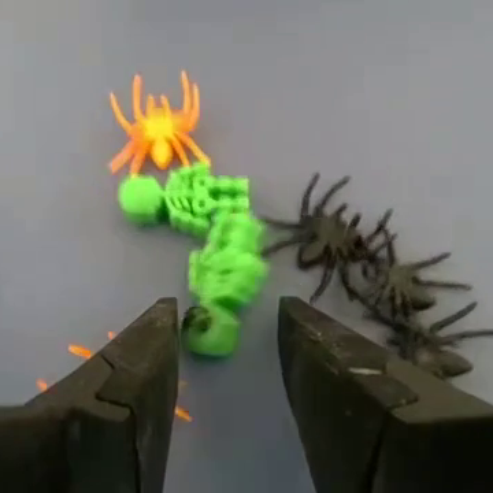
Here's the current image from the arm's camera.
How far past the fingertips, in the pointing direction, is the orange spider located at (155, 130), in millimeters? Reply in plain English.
Moving straight along its axis, the tool tip reaches the level of the orange spider located at (155, 130) after 36mm.

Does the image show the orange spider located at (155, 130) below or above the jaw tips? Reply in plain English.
In the image, the orange spider located at (155, 130) is above the jaw tips.

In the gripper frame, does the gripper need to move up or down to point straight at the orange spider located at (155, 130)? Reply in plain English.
For pointing at the orange spider located at (155, 130), the required vertical shift in the gripper's own frame is up.

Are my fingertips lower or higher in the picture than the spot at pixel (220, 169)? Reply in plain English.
In the picture, the fingertips appear lower than the spot at pixel (220, 169).

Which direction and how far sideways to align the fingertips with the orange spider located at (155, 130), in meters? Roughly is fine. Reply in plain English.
The left/right displacement of the orange spider located at (155, 130) relative to the tool tip is 0.02m left.

